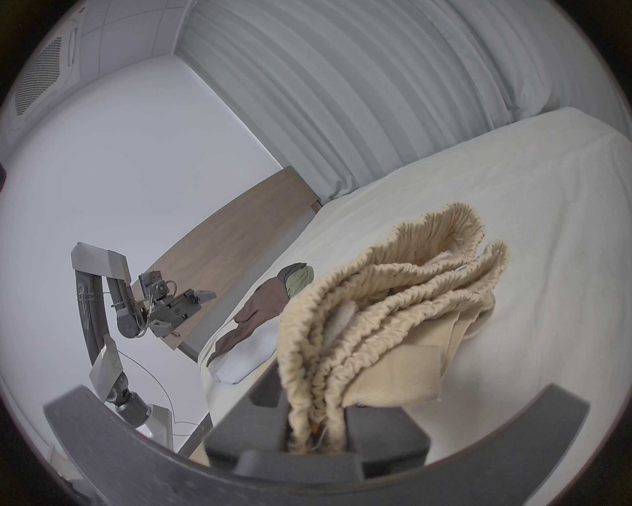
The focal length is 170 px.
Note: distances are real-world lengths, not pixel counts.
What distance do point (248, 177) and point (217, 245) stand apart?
2.001 ft

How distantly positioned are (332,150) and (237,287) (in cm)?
115.2

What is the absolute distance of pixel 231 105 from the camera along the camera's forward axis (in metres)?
1.107

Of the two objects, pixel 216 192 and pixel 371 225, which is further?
pixel 216 192

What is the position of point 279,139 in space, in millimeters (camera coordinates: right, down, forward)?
(-290, -915, 1204)

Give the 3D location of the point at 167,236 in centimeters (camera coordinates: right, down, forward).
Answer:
(-86.0, -9.9, 79.5)

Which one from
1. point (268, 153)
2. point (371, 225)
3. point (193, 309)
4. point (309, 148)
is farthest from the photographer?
point (268, 153)

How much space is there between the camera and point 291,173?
4.518 ft

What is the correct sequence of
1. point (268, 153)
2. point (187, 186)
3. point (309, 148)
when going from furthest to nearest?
point (268, 153), point (309, 148), point (187, 186)

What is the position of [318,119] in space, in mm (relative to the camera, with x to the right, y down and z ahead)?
(17, -933, 1004)

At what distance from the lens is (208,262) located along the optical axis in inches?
34.42

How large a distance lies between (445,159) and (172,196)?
1.532 meters

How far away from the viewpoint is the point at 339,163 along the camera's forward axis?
120.0 cm

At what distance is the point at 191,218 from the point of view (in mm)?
901

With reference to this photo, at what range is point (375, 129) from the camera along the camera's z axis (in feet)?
2.964

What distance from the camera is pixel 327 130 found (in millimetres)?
1043

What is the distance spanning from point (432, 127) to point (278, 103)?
41.93 inches

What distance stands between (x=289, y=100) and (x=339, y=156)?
1.864 feet

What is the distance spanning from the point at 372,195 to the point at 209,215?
0.996m

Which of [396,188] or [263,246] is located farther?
[263,246]

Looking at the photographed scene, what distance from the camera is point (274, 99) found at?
0.989m

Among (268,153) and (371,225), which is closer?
(371,225)

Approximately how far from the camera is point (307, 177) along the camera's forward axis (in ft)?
4.413
